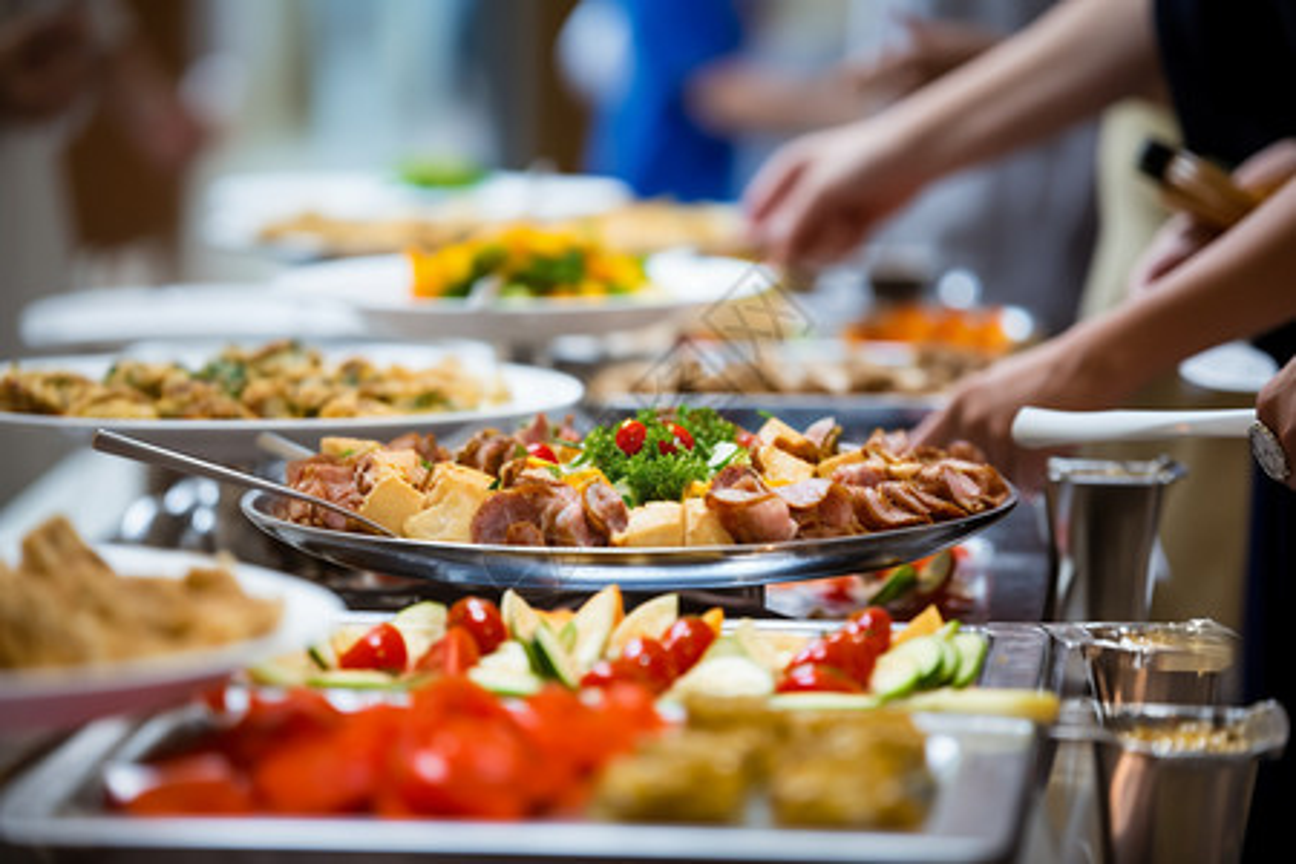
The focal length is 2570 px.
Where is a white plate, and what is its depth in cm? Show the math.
Pixel: (522, 315)
Edges: (275, 286), (776, 280)
Size in pixels = sqrt((776 - 275)^2 + (286 - 280)^2) = 501 px
True size ≈ 39.0 cm
Depth = focal length * true size / size in pixels = 2570 * 39.0 / 501 = 200.1 cm
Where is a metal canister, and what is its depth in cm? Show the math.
Pixel: (1104, 537)
Edges: (1090, 620), (1116, 462)
Size in pixels = sqrt((1116 - 1090)^2 + (620 - 462)^2) = 160 px
True size ≈ 9.8 cm
Depth = focal length * true size / size in pixels = 2570 * 9.8 / 160 = 157.4 cm
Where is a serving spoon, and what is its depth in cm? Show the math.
Pixel: (217, 473)
Edges: (96, 436), (396, 534)
Size in pixels = sqrt((396 - 96)^2 + (534 - 436)^2) = 316 px
True size ≈ 16.3 cm
Depth = focal length * true size / size in pixels = 2570 * 16.3 / 316 = 132.6 cm
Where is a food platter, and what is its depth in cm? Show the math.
Pixel: (623, 560)
Edges: (243, 508), (997, 519)
Size in pixels = sqrt((997 - 243)^2 + (519 - 508)^2) = 754 px
True size ≈ 37.3 cm
Depth = focal length * true size / size in pixels = 2570 * 37.3 / 754 = 127.1 cm
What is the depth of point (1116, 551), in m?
1.569
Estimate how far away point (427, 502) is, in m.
1.336
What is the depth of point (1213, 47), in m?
1.986
